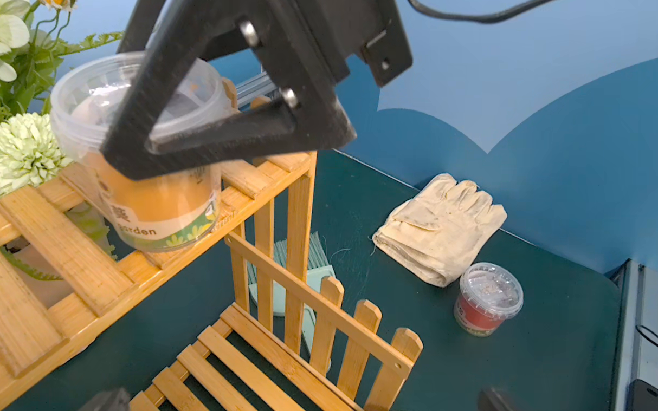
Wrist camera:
The point at (443, 226) from the point at (532, 222), distance, in mm?
around 168 mm
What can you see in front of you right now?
A black gripper is by a clear tub with orange contents on a slatted wooden shelf beside some flowers, with pale work gloves and a small tub with red contents on a dark green surface against a blue wall.
